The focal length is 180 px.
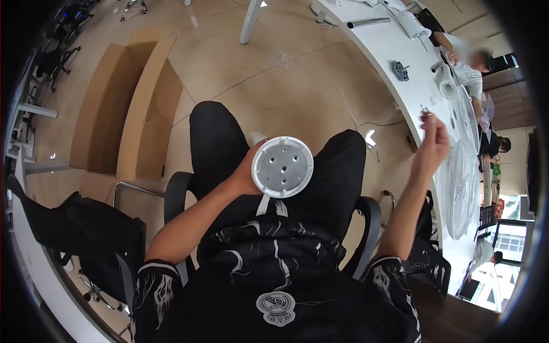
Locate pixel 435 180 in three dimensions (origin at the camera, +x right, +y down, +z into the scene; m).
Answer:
(0.582, 0.027, 0.420)

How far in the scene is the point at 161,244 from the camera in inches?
10.29

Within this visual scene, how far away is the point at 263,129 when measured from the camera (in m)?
1.08

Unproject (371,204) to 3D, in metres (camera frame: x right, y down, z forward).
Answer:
(0.304, 0.096, 0.469)

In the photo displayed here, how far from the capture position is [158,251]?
25.5cm

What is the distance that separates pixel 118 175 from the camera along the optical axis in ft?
1.49

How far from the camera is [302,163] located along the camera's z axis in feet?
0.98

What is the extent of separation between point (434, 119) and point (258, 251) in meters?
0.44

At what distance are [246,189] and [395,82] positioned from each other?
532 millimetres

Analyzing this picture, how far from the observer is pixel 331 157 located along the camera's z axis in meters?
0.53

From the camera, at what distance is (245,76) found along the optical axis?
1058mm

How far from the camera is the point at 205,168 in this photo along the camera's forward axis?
17.74 inches

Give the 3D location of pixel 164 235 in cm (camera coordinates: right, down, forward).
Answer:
(-20.6, 12.0, 27.4)

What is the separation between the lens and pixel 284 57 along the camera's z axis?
1.11 m
